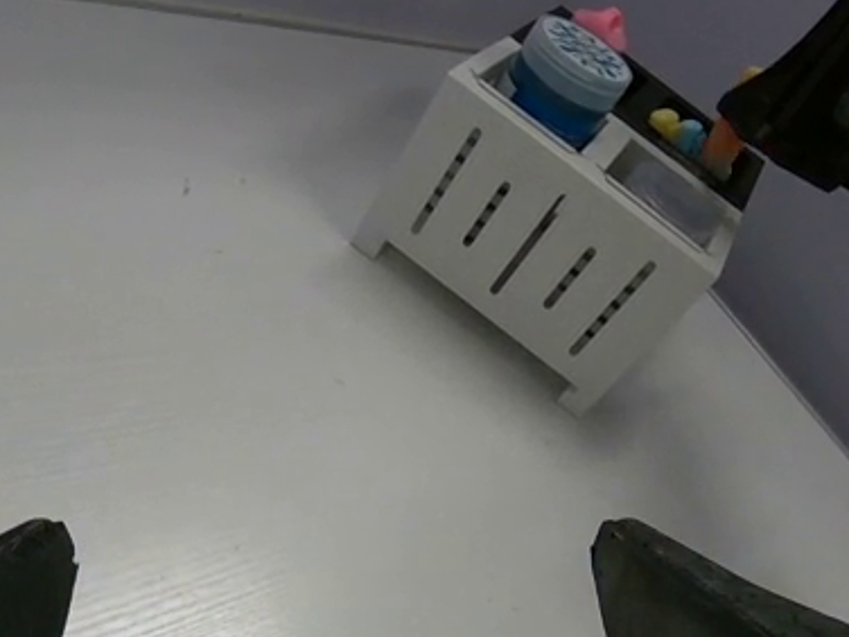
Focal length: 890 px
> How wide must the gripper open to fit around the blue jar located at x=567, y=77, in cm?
6.1cm
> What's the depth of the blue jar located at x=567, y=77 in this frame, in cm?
48.2cm
